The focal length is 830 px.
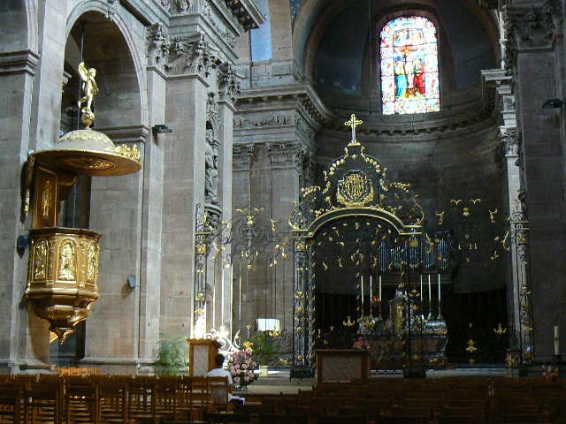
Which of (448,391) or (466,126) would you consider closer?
(448,391)

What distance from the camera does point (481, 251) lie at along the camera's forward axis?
32906 millimetres

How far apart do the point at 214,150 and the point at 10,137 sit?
841 cm

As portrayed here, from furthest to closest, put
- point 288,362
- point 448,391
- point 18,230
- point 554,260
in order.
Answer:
point 288,362, point 554,260, point 18,230, point 448,391

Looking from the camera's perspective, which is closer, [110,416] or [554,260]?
[110,416]

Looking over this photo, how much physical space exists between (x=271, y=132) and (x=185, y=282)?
12730 millimetres

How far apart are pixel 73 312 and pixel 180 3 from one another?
9.43 m

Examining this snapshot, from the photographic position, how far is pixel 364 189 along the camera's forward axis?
65.4ft

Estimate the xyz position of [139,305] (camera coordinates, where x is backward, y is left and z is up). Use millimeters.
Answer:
(-18125, 3148, -2044)

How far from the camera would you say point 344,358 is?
17.9 meters

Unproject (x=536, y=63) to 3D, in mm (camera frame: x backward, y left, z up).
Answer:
(-19062, -5837, 3433)

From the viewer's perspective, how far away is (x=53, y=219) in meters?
14.3

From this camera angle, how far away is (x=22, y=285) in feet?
44.7

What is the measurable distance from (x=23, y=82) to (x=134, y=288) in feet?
18.7

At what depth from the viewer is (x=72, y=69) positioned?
2067 centimetres

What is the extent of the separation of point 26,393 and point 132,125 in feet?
38.4

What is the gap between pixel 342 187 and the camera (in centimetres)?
2000

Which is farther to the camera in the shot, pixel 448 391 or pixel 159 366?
pixel 159 366

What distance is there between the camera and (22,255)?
13.7 metres

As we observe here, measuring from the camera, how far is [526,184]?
18.6 metres

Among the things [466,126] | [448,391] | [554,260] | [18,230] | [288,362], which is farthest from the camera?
[466,126]

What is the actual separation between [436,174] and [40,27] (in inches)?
913

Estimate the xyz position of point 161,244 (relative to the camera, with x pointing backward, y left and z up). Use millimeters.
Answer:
(-19297, 2836, -753)
